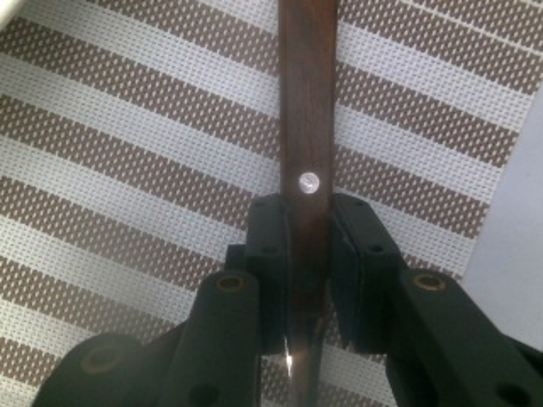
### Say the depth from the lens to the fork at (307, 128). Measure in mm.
84 mm

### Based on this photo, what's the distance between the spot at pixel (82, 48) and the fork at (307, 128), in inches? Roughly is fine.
3 in

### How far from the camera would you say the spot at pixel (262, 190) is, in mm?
108 mm

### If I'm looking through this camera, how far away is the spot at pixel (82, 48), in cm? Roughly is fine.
10 cm

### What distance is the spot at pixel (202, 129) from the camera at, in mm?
106 mm

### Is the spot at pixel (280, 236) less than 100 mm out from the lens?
yes

